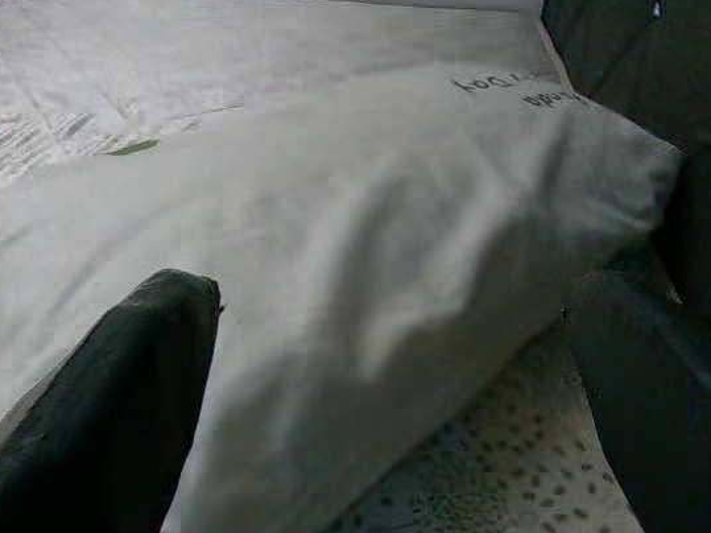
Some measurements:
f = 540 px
Distance to the point at <623, 194> exceeds distance to the point at <247, 367> by how much (millimetres)?
214 mm.

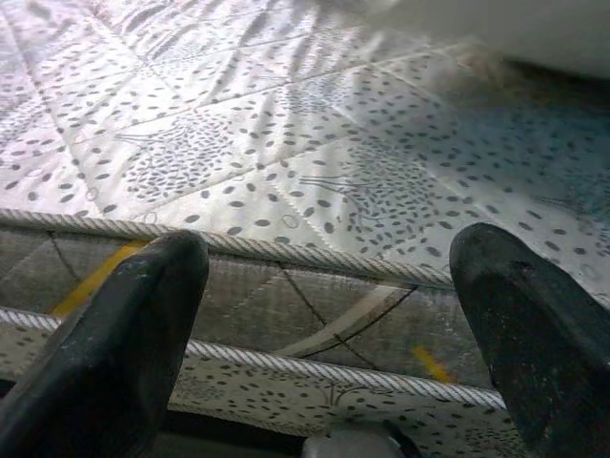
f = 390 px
Distance to the point at <190, 269> exceeds distance to the point at <141, 419> by how much (millimetres)?
23 mm.

